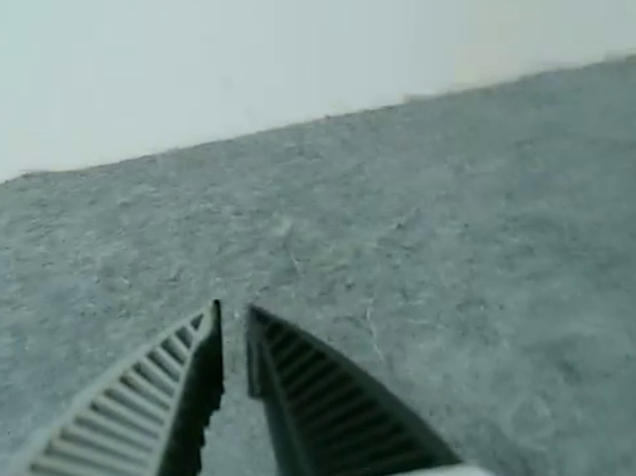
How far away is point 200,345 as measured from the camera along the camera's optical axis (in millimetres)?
110

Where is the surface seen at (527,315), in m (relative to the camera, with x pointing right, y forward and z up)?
(0.083, 0.247, -0.031)

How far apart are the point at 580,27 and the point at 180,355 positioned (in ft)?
1.563

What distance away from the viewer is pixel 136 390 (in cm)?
9.7

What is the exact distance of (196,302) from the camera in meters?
0.266

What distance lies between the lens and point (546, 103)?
0.357m

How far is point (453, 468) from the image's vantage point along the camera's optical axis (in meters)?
0.080

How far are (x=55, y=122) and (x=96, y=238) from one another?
18.0cm

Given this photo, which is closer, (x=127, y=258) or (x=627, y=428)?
(x=627, y=428)

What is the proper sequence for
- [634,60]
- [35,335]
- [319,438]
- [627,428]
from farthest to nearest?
[634,60]
[35,335]
[627,428]
[319,438]

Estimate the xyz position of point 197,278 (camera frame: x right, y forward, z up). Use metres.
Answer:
(-0.056, 0.277, -0.019)

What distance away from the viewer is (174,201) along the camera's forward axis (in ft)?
1.055

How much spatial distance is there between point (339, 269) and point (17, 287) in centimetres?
15.7

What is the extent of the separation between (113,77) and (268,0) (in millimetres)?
126

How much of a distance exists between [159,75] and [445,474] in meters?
0.413

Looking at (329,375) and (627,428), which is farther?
(627,428)

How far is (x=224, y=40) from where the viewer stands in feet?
1.420

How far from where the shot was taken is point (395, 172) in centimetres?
32.1

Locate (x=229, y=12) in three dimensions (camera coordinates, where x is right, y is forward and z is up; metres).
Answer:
(-0.063, 0.421, 0.161)

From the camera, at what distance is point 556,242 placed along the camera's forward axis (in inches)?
10.82

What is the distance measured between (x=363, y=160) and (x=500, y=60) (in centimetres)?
19.3

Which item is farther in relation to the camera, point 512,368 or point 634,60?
point 634,60

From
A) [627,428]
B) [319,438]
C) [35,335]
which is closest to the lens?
[319,438]
